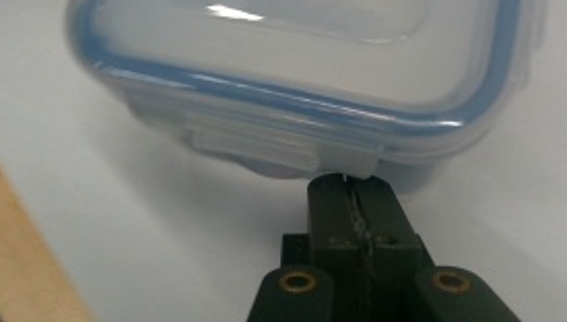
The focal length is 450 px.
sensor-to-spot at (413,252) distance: 75mm.
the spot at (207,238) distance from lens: 132mm.
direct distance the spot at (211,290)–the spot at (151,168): 45mm.
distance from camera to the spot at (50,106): 165mm.
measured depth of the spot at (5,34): 184mm.
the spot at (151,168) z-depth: 146mm.
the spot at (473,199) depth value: 120mm.
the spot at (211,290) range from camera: 125mm.
